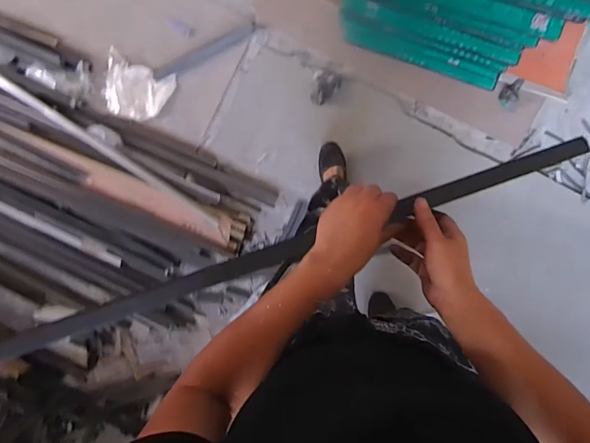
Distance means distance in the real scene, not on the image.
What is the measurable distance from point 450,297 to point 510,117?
3.739ft

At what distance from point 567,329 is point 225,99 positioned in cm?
144.5

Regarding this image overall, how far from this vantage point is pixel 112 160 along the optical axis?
1522 millimetres

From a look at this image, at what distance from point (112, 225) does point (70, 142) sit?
0.331m

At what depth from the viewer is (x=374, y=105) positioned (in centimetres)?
142.8

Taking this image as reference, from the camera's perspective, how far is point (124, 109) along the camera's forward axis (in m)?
1.543

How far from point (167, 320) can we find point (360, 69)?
114.4 centimetres

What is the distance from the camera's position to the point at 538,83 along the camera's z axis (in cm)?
134.1

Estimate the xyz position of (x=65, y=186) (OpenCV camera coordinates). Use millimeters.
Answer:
(-840, -132, 1575)

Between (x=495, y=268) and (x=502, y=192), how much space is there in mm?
282

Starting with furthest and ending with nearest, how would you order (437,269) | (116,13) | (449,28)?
1. (116,13)
2. (449,28)
3. (437,269)

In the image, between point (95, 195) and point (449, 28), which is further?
point (95, 195)

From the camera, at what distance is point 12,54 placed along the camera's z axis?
155.9 cm

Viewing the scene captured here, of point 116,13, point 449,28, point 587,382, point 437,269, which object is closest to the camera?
point 437,269

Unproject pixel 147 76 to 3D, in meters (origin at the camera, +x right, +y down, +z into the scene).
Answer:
(-0.532, -0.528, 1.523)

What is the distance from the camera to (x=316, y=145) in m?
1.460

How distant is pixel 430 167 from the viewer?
4.736 feet

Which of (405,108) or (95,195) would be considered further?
(95,195)

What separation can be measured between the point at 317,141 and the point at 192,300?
73.6cm

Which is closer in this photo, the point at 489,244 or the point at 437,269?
the point at 437,269

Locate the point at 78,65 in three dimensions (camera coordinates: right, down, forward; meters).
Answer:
(-0.785, -0.572, 1.544)

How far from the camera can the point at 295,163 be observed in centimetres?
148.4

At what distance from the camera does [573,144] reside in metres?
0.531
